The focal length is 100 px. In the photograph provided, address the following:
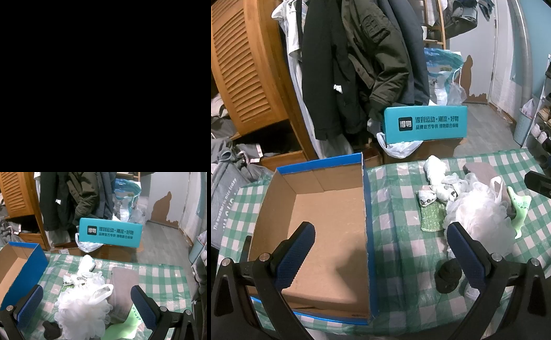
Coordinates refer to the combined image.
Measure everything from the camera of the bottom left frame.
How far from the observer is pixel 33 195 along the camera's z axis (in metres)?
0.577

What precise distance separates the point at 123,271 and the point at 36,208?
804 millimetres

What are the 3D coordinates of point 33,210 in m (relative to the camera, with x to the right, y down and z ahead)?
(-0.541, -0.369, 0.640)

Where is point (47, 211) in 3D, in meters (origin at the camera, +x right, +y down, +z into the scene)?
(-0.343, -0.284, 0.552)

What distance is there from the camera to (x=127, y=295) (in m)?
0.311

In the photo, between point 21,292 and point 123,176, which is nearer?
point 21,292

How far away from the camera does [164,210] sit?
1328mm

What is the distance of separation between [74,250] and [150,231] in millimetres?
1070

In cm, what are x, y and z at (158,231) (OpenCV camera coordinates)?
(80.7, -34.0, 134.3)

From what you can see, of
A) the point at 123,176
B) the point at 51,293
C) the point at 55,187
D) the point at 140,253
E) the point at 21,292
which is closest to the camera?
the point at 21,292

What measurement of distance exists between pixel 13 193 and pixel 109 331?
1098mm

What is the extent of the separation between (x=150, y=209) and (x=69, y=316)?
1.671 meters

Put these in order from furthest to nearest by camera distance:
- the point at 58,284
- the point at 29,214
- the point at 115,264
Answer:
1. the point at 29,214
2. the point at 115,264
3. the point at 58,284

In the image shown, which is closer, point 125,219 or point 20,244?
point 20,244

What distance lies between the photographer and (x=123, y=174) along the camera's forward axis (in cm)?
53.5

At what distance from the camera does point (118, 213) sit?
1.787ft

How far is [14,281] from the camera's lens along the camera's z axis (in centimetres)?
20.7

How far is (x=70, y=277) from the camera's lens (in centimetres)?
31.5

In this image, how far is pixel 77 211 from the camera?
509mm

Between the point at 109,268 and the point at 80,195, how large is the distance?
48.1 cm

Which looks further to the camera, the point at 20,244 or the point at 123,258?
the point at 123,258

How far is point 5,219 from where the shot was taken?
735 millimetres

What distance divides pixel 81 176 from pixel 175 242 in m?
1.371
